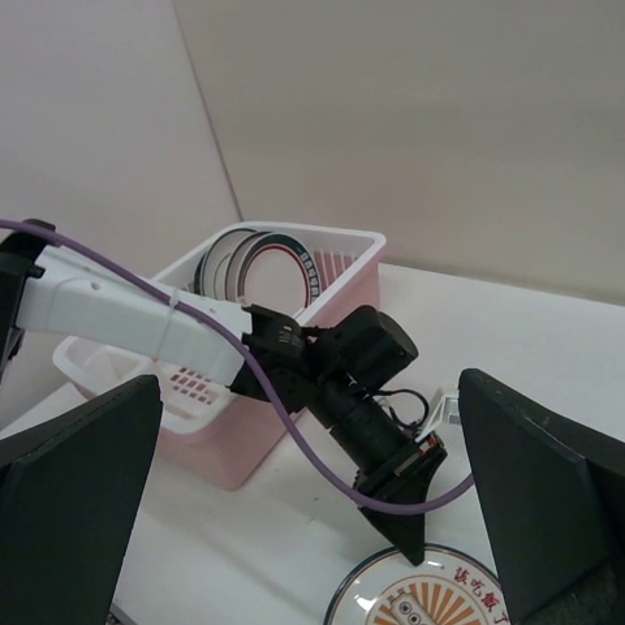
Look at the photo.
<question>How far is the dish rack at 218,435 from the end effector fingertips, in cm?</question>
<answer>43.0 centimetres</answer>
